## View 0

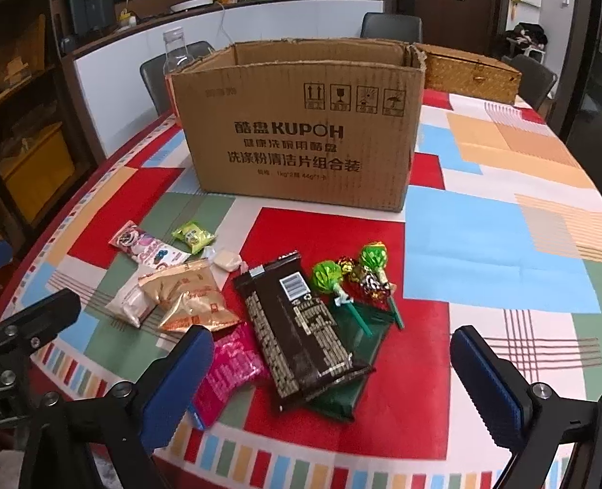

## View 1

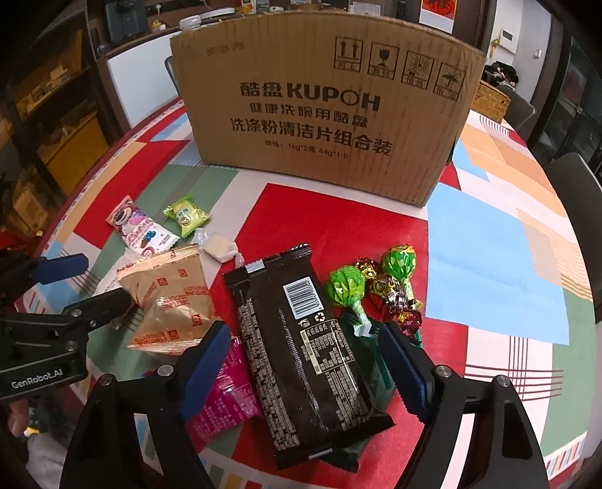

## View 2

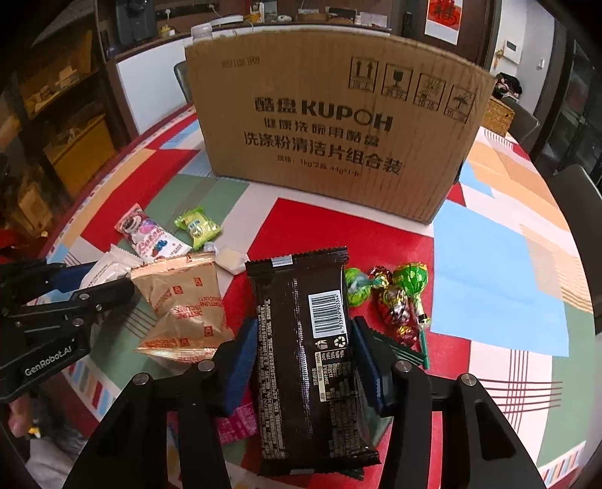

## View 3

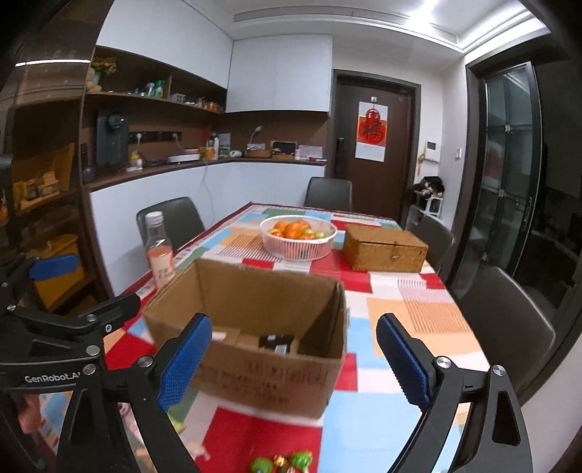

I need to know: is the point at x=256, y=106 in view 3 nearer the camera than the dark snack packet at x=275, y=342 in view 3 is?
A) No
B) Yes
A
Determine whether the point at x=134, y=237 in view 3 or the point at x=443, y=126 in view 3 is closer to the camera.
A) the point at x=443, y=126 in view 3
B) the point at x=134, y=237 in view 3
B
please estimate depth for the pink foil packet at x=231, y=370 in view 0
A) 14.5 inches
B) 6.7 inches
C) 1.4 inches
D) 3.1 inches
B
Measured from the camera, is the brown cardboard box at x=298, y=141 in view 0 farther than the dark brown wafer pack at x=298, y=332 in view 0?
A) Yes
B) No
A
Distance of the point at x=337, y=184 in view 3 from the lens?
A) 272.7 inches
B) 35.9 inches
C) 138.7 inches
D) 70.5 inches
D
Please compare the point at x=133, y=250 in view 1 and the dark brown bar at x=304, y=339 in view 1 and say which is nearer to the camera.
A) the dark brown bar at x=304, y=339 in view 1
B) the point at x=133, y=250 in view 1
A
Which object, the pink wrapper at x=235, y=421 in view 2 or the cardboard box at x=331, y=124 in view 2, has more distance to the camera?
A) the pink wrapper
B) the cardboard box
B
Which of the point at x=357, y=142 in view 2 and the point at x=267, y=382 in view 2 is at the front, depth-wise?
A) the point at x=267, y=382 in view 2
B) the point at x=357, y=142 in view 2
A
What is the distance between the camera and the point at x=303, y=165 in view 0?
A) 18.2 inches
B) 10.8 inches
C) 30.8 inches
B
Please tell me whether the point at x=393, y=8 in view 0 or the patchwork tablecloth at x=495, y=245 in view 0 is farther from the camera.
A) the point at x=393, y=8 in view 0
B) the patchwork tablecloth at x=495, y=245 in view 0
A
